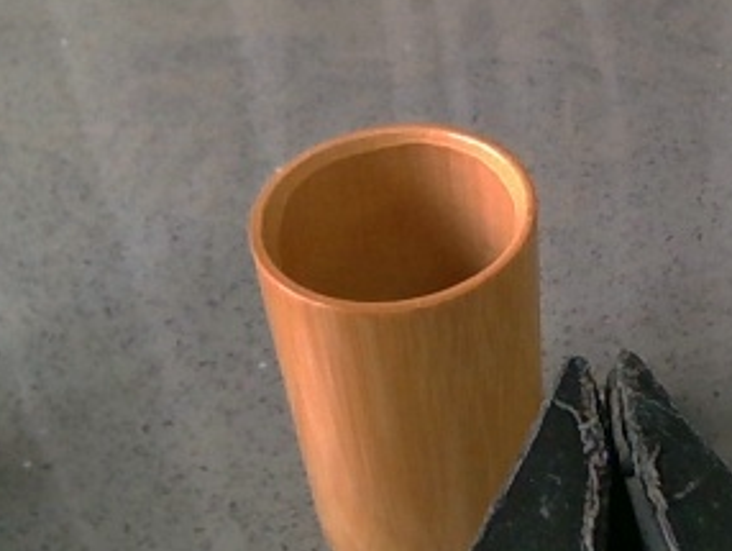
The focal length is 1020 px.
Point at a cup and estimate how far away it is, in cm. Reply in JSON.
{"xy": [392, 234], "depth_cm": 33.2}
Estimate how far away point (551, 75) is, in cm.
58.7
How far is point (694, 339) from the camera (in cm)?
42.0
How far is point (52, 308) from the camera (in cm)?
44.1
